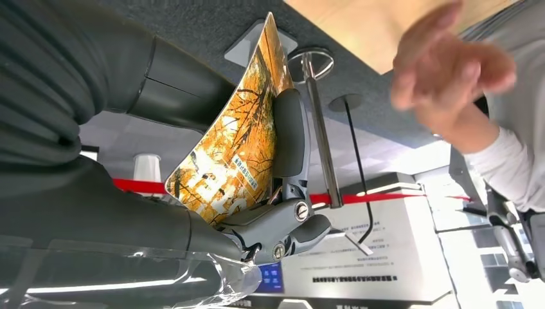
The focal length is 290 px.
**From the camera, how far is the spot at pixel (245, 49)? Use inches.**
The spot at pixel (245, 49) sits 73.9 in from the camera.

